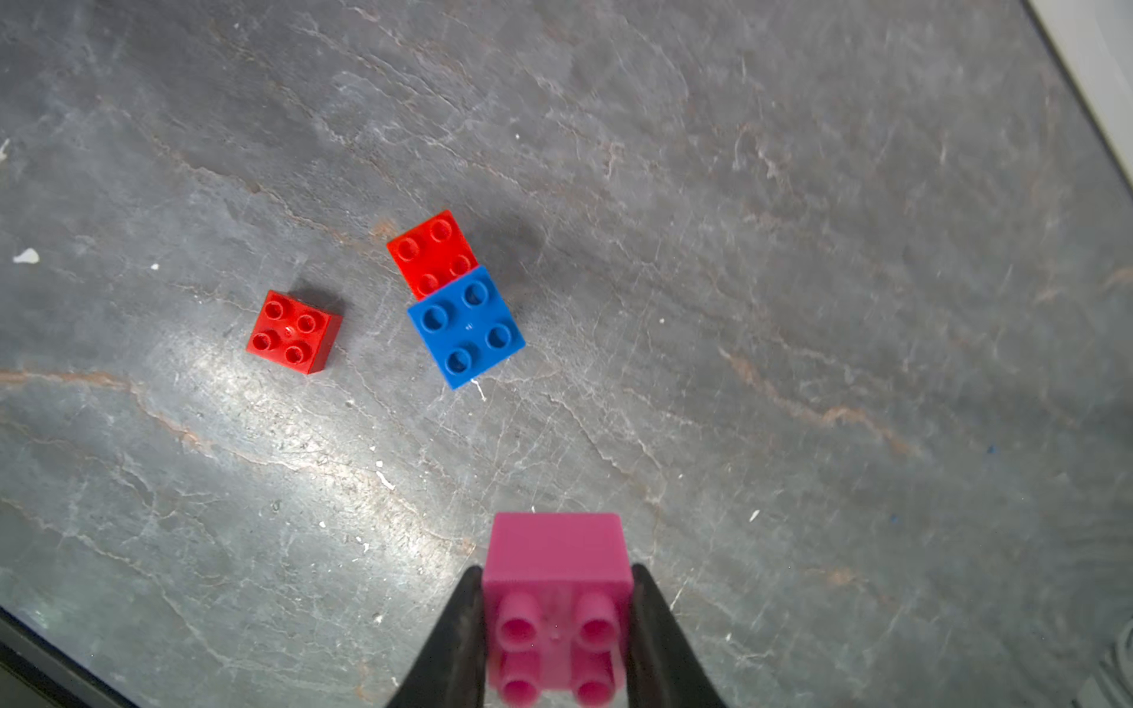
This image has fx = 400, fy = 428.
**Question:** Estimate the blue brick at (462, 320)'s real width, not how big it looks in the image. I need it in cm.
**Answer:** 3.1 cm

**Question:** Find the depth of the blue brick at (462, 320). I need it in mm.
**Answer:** 142 mm

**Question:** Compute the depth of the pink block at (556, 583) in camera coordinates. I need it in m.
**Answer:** 0.081 m

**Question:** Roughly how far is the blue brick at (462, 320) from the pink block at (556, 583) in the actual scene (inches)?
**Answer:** 3.5 in

